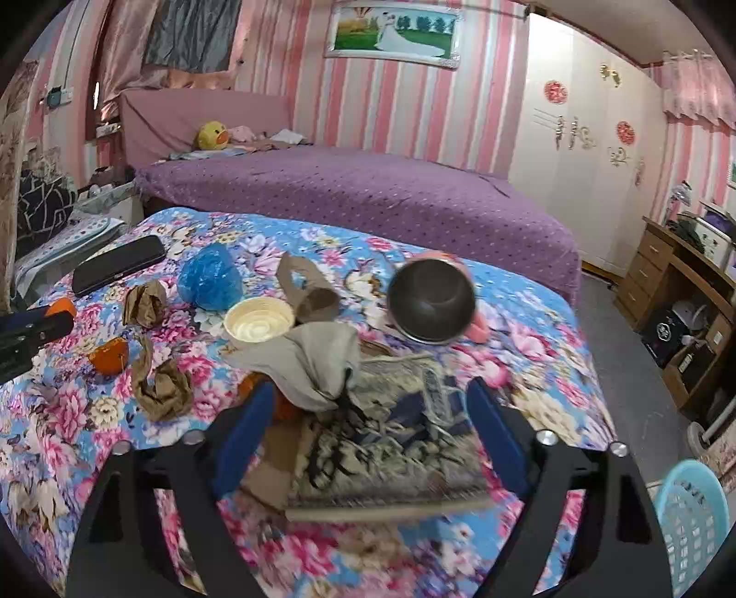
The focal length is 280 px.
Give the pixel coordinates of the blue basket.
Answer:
(695, 520)

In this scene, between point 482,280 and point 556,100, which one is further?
point 556,100

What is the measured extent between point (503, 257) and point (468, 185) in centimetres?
53.8

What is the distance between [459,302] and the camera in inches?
9.71

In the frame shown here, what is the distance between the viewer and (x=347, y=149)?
2286mm

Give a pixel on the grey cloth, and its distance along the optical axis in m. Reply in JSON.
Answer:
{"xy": [313, 364], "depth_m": 0.163}

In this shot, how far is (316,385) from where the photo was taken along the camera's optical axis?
14.9 cm

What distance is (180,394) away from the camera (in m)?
0.149

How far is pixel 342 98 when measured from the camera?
90.31 inches

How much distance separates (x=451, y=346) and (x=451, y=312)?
0.033 meters

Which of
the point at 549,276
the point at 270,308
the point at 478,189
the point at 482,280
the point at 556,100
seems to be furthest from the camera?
the point at 556,100

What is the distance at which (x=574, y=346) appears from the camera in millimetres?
254

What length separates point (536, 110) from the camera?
149.3 cm

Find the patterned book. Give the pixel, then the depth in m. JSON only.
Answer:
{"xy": [391, 451], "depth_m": 0.126}

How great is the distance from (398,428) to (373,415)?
19 mm

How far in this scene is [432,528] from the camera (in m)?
0.115

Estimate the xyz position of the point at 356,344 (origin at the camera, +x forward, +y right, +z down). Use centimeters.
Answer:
(19.5, -0.8, 2.9)

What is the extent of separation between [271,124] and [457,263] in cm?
279.6

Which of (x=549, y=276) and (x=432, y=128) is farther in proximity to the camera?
(x=432, y=128)

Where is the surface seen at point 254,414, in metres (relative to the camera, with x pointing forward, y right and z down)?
(0.087, -0.039, 0.039)
